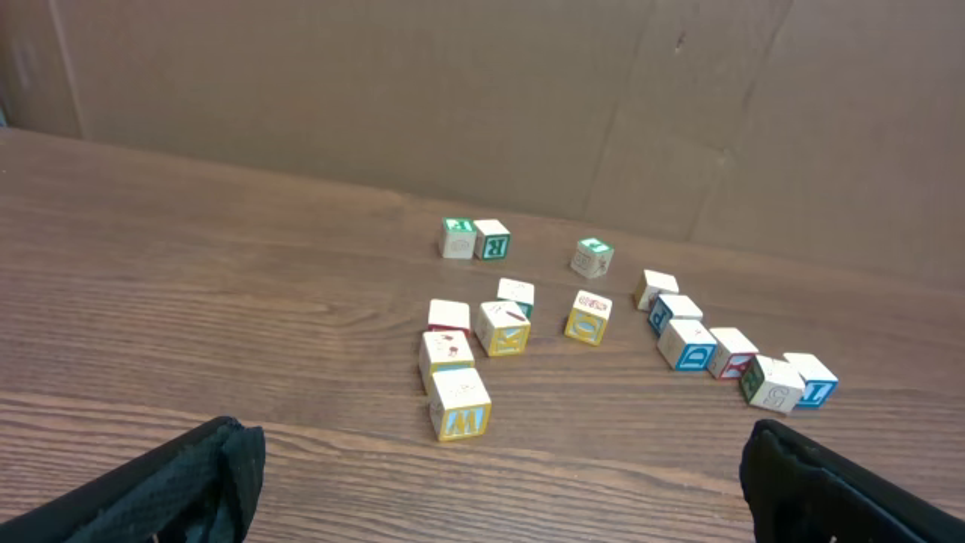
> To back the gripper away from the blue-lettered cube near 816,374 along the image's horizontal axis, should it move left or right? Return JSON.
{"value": "left"}
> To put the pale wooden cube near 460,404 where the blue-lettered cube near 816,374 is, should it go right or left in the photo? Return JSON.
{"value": "right"}
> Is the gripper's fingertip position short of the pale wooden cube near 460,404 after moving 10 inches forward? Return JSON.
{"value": false}
